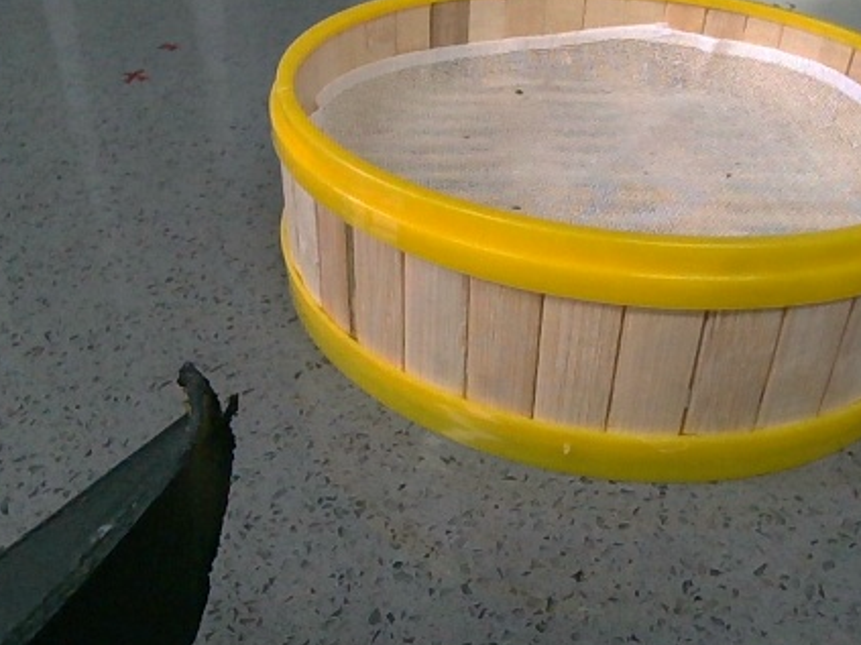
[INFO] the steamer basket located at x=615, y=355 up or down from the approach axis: down
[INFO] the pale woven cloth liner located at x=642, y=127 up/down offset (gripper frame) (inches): down by 1.7
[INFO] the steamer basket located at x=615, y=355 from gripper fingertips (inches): 3.2
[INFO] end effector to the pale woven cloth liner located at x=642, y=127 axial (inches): 8.7
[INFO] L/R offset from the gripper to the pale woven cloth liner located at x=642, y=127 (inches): right by 2.0
